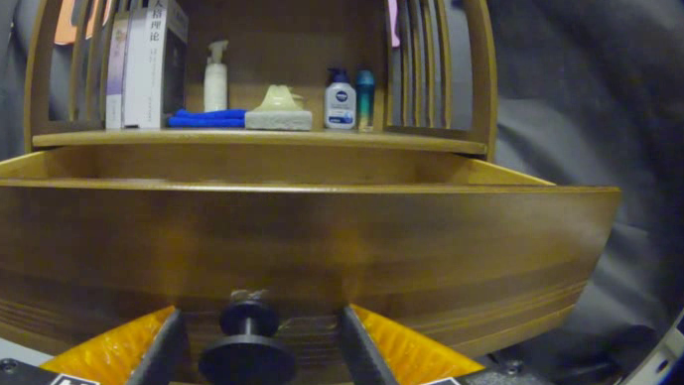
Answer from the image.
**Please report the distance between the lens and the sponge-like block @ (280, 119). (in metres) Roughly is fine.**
approx. 0.32 m

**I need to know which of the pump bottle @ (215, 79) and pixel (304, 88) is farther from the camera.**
pixel (304, 88)

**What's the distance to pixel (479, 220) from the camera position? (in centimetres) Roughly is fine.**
approx. 16 cm

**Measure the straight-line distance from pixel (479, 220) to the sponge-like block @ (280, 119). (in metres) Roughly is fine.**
approx. 0.24 m

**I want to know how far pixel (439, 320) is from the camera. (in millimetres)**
approx. 169 mm

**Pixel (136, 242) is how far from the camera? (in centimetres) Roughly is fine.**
approx. 12 cm

